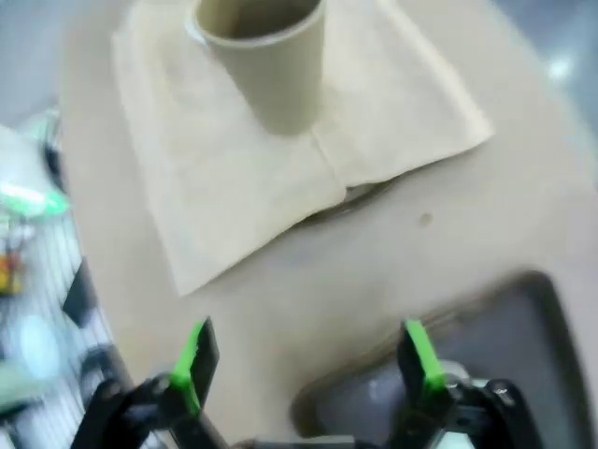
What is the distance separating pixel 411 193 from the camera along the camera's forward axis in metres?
0.315

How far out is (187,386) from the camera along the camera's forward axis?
93 mm

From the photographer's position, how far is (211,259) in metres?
0.316

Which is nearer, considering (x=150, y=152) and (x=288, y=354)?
(x=288, y=354)

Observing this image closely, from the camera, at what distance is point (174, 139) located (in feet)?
1.089

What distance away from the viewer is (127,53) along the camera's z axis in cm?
37.3

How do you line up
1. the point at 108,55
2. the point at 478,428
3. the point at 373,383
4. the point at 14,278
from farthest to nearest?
the point at 14,278 > the point at 108,55 > the point at 373,383 > the point at 478,428

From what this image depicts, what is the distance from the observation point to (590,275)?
0.920ft

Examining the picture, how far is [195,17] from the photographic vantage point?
0.564 feet

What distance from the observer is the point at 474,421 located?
83 millimetres

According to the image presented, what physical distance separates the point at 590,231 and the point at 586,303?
82mm

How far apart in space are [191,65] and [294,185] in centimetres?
19.7

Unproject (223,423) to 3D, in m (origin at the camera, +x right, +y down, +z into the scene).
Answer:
(-0.081, 0.196, 0.305)

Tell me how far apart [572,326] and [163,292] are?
17.46 inches

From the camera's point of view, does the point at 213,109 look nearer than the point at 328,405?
No

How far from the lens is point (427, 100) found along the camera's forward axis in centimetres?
30.5

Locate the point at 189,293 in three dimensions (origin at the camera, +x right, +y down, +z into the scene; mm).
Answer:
(-114, 61, 325)

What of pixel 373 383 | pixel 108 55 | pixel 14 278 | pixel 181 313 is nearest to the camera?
pixel 373 383

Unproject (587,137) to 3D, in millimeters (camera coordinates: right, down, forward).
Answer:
(351, -117, 301)

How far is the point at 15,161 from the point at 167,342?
0.436 meters

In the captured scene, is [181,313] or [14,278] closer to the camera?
[181,313]

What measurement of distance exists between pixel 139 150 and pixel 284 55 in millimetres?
245

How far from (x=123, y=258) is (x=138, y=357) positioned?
0.110 meters
